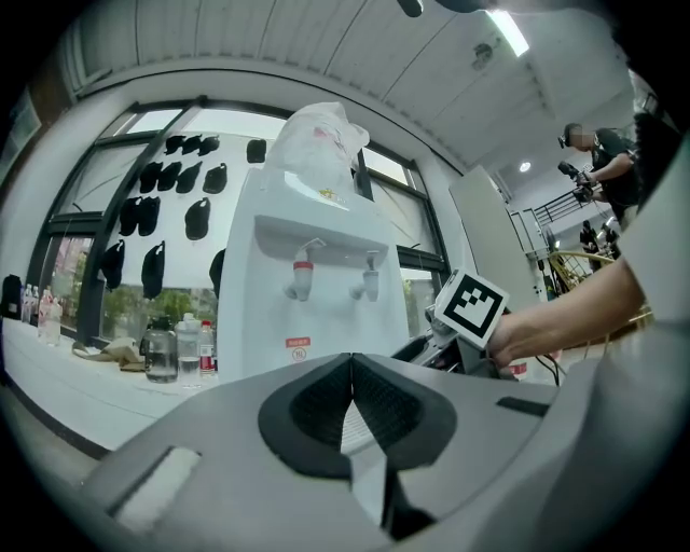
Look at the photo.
(1) How far is the spot at pixel [237, 371] from where the picture was taken? Measure in inches. Round it.
Solution: 6 inches or so.
(2) How far is the spot at pixel [463, 306] from where the picture was taken? Measure in inches. Round it.
Solution: 6 inches or so.
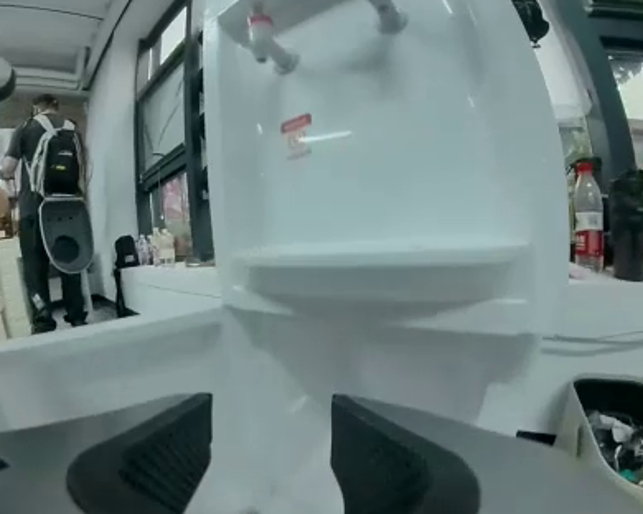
(3) How far is the spot at pixel [254, 241] from where the picture was taken? Measure in inches. Round it.
Solution: 10 inches or so.
(4) How far is the spot at pixel [417, 160] from where the picture was taken? Measure in inches. Round it.
Solution: 7 inches or so.
